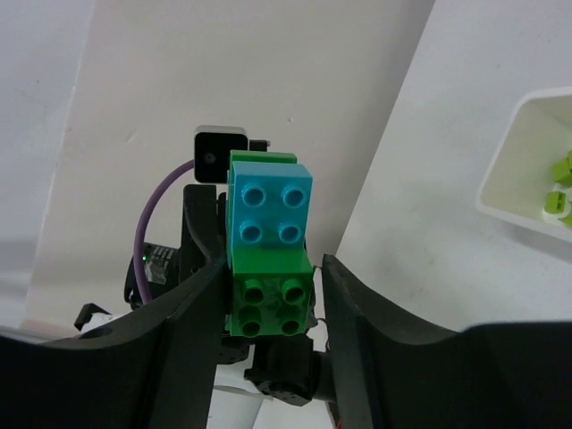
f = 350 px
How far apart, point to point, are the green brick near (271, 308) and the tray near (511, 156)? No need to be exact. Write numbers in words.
Two hundred forty-six millimetres.
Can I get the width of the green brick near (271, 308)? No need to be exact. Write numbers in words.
Thirty millimetres.
